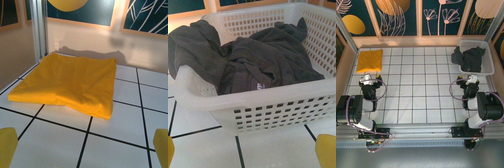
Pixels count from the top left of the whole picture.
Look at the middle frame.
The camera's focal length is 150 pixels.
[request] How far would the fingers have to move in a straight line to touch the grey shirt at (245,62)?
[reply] About 6.3 in.
